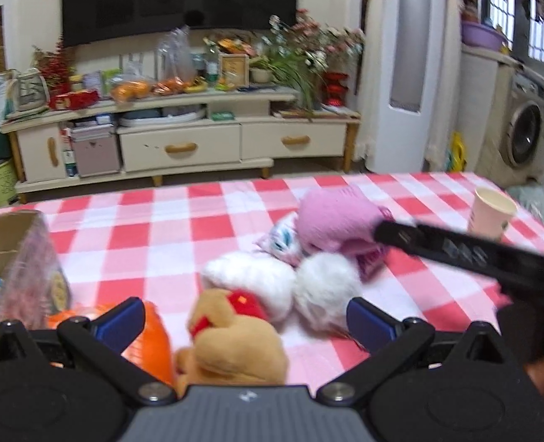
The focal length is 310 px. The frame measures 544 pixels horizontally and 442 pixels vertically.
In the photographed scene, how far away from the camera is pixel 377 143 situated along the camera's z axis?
1.483 metres

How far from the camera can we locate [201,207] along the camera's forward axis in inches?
16.96

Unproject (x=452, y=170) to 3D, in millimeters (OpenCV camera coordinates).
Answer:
(1220, -338, 1820)

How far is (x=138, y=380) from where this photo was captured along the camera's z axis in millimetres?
61

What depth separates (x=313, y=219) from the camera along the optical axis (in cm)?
29.4

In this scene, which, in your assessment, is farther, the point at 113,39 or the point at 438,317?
the point at 113,39

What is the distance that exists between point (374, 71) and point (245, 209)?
4.153 feet

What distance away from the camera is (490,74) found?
54.36 inches

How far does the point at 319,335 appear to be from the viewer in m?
0.260

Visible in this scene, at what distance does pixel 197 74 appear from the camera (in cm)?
138.0

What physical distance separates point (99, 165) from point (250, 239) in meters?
1.159

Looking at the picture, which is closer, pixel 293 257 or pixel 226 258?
pixel 226 258

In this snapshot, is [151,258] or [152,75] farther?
[152,75]

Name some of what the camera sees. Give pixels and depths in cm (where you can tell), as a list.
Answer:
- clear plastic bag [34,272]
- red bow [248,305]: 21.8 cm
- red-and-white checked tablecloth [148,234]: 36.9 cm

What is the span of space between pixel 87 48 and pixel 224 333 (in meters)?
1.633

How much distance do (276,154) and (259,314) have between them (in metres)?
1.288

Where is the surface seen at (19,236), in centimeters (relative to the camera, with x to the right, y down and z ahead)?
(-23.1, 1.3, 21.7)

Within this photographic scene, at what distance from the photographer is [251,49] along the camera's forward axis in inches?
55.17
